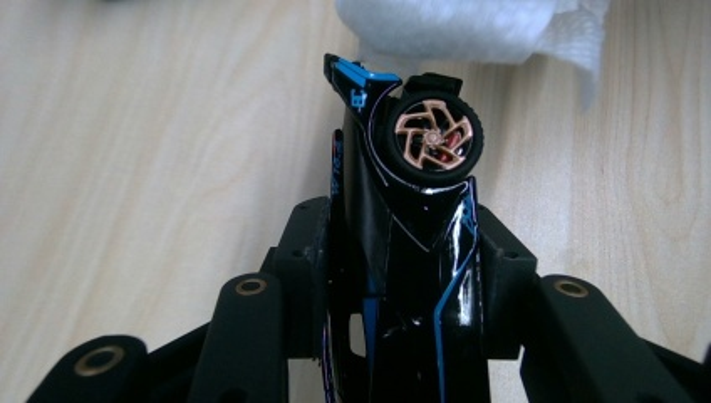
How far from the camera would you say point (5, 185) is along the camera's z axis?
0.169 m

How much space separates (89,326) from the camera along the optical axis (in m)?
0.146

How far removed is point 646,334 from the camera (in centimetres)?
12.3

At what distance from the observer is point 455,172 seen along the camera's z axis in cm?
7.2

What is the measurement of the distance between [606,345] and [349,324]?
0.048 m

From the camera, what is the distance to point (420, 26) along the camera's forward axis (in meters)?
0.070

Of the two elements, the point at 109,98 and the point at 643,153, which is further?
the point at 109,98

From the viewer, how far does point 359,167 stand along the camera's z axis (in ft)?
0.261

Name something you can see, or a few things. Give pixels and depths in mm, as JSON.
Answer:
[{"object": "toy car", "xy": [403, 227], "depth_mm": 76}]

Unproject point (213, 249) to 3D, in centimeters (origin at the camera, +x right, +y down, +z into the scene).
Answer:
(-5.8, 1.9, 14.9)

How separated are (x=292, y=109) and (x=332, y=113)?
0.018 metres

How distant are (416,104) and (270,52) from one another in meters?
0.122

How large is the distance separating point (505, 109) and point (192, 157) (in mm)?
137

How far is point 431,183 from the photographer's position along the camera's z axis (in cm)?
7.3

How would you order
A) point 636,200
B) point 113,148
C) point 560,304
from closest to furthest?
point 560,304 < point 636,200 < point 113,148

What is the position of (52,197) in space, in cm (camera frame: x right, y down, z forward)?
(-13.8, -0.2, 16.5)

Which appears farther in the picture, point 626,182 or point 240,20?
point 240,20

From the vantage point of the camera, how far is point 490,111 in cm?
15.1
